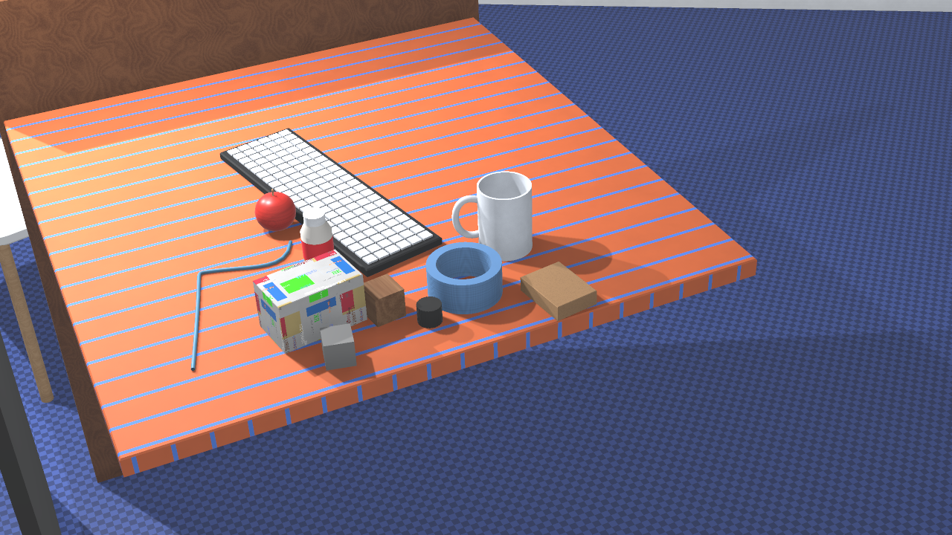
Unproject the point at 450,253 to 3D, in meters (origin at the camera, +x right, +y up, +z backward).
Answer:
(-0.035, 0.020, -1.756)

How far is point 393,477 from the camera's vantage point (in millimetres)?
2685

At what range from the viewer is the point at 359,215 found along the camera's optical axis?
189.3cm

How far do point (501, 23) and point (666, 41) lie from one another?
1.952 ft

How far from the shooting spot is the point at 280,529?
8.442 feet

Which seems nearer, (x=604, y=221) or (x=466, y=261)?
(x=466, y=261)

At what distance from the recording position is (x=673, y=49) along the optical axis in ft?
14.219

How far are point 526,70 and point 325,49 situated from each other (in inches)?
15.36

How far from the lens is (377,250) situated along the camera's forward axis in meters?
1.815

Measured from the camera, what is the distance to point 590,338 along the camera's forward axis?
3050 mm

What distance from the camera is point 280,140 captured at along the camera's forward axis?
2.088 meters

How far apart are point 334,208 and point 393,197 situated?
103 mm

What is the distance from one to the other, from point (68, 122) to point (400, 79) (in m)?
0.582

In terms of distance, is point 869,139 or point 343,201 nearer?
point 343,201

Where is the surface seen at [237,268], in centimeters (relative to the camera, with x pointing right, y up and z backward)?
(-33.8, -0.2, -181.1)

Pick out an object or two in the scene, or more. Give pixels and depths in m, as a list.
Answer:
- box [558,290]: 1.709 m
- cube [384,300]: 1.678 m

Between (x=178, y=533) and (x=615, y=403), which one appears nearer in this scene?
(x=178, y=533)

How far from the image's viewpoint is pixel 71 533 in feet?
8.470
